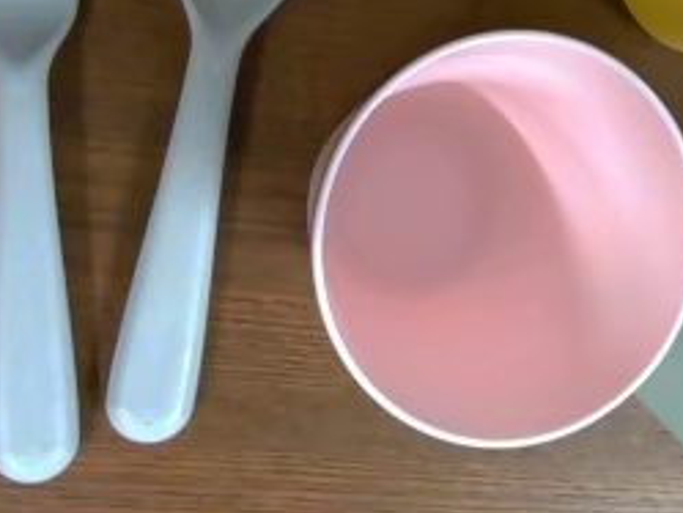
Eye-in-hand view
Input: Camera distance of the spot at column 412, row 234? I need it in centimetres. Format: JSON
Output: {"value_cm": 24.5}
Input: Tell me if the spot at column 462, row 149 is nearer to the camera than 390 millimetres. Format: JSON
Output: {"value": true}
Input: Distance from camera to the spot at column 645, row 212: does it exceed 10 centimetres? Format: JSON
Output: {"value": true}
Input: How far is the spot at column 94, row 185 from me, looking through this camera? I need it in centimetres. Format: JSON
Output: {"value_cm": 23.1}
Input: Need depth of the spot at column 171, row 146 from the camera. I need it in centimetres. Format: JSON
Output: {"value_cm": 22.4}
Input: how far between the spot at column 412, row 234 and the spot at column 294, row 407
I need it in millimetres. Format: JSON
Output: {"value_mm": 57}
